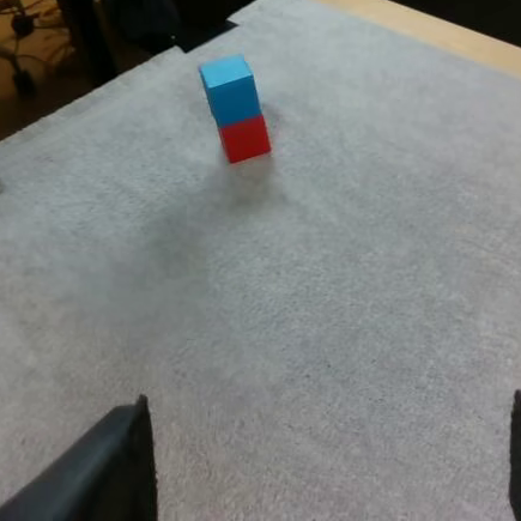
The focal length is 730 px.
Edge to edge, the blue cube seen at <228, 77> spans four centimetres.
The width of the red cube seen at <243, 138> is four centimetres.
